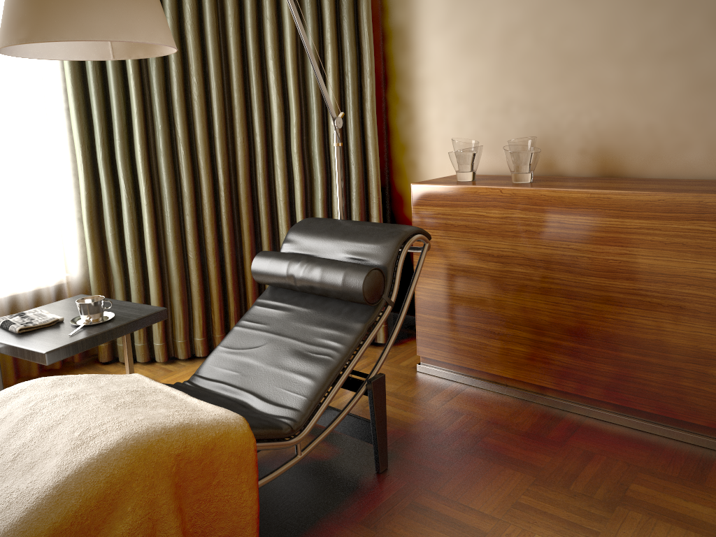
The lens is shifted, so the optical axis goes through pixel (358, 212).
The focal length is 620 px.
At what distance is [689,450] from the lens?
7.05ft

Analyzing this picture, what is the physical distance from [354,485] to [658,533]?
35.9 inches

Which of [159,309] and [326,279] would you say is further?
[159,309]

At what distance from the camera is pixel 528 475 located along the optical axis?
205cm

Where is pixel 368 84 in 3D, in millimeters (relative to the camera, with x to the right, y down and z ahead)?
(54, -647, 3105)

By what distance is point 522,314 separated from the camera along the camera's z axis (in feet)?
8.27

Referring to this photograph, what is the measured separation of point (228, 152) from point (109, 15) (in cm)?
169

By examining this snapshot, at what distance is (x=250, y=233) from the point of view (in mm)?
3210

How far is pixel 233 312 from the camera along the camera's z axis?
10.6ft

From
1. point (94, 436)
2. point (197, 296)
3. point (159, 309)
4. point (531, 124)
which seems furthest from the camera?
point (197, 296)

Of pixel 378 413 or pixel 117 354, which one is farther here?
pixel 117 354

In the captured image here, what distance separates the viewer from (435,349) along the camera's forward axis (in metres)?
2.83

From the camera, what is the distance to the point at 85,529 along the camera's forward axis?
1290mm

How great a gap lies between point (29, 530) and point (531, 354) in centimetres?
188

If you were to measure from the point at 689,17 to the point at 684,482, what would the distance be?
1677 millimetres

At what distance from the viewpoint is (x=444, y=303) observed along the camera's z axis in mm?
2756

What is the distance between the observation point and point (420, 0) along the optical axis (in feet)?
10.2

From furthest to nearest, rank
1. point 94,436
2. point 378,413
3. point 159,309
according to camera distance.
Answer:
point 159,309
point 378,413
point 94,436

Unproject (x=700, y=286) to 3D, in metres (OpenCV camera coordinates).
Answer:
(1.16, 0.25, 2.08)

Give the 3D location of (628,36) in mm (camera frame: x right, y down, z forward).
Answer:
(1106, -722, 2521)

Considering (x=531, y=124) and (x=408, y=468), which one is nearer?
(x=408, y=468)

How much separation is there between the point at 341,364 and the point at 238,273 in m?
1.45

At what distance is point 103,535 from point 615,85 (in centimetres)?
239
